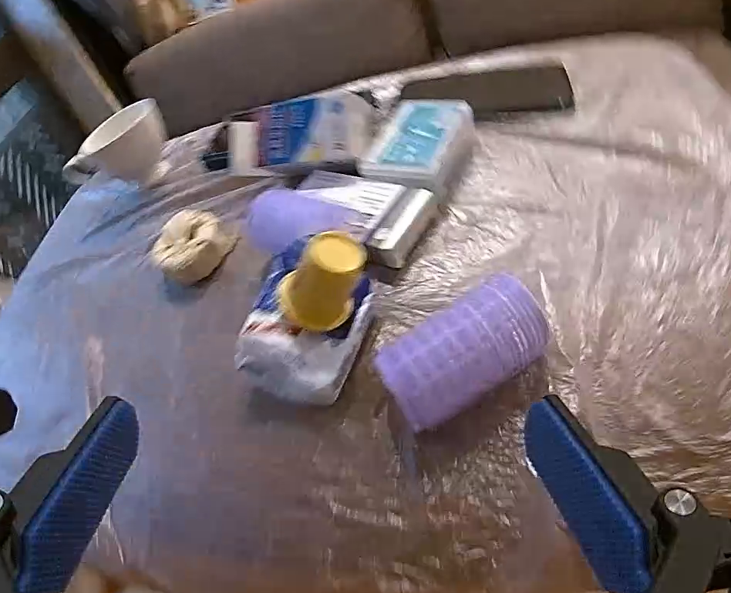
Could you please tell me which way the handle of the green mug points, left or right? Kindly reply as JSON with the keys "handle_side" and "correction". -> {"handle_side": "left", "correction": "The mug is white, not green."}
For this image, determine the depth of the crumpled white-blue wrapper at (x=296, y=355). Measure in millimetres. -> 223
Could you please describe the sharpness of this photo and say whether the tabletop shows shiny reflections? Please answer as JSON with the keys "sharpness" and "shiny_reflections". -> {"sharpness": "somewhat blurry", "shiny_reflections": true}
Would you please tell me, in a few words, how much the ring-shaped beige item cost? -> Sorry, the photo can't show that.
